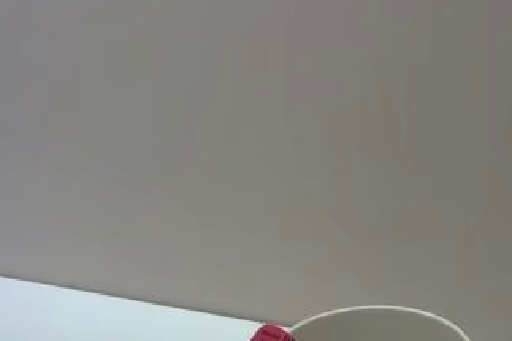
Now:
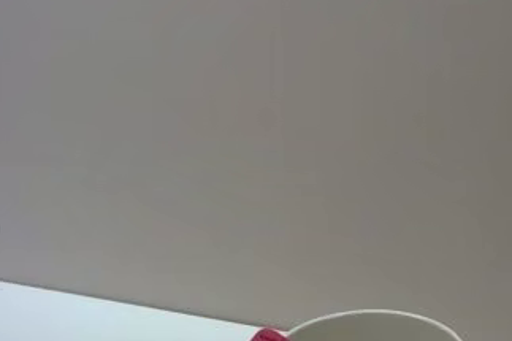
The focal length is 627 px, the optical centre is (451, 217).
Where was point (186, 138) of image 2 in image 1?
[185, 130]
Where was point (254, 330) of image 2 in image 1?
[256, 326]
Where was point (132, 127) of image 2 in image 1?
[130, 118]
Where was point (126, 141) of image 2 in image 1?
[124, 133]
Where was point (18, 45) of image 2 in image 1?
[13, 33]
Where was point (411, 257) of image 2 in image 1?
[414, 252]
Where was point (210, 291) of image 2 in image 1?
[209, 285]
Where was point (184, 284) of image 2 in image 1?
[183, 278]
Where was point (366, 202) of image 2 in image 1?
[369, 196]
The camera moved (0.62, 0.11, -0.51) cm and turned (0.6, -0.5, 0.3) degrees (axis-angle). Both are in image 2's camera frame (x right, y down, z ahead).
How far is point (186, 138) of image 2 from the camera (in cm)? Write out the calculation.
In image 1: (185, 130)
Lens distortion: small
Without the rotation = (185, 130) rotated by (-0.6, 0.5, -0.3) degrees = (191, 138)
Disparity in x = 191 − 186 = 5 px, too small to triangulate
Depth ≈ 46.4 cm
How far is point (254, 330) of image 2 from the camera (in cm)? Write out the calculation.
In image 1: (256, 326)
Lens distortion: small
Without the rotation = (256, 326) rotated by (-0.6, 0.5, -0.3) degrees = (262, 333)
Disparity in x = 262 − 254 = 8 px, too small to triangulate
Depth ≈ 49.0 cm
